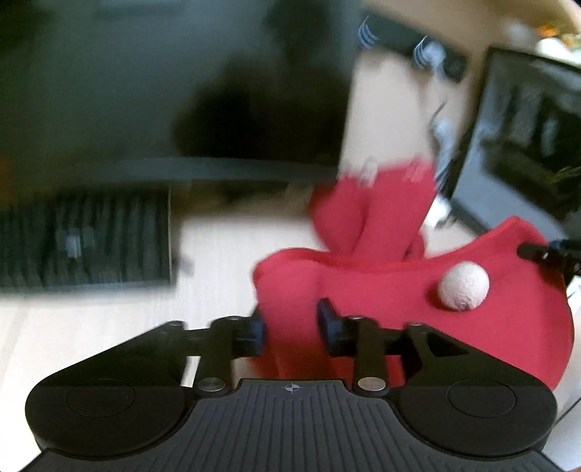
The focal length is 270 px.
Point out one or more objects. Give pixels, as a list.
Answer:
- white pompom (463,287)
- soft red fleece hooded garment (381,291)

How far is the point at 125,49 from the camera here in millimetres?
192

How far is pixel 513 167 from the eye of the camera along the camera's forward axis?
363 mm

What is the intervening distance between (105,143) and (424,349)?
322 mm

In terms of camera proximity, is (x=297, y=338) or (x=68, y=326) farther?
(x=68, y=326)

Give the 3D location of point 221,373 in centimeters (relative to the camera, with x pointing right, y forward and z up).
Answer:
(-1.9, 6.5, -3.8)

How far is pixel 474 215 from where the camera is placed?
0.46 meters

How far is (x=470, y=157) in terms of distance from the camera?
465mm

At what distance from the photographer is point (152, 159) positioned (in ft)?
0.83

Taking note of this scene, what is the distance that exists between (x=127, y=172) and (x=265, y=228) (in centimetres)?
19.5

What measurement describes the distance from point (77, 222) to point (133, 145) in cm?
11.4

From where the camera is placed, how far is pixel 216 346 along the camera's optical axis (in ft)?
0.26

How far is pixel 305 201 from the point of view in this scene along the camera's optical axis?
1.498 feet

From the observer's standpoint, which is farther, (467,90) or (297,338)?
(467,90)

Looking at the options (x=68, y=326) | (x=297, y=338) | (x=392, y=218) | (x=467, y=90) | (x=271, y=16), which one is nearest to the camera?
(x=297, y=338)

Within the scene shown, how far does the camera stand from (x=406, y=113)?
48.4 centimetres

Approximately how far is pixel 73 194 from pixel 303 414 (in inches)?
14.24

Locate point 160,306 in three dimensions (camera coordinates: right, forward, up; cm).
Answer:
(-12.5, 23.2, -6.9)
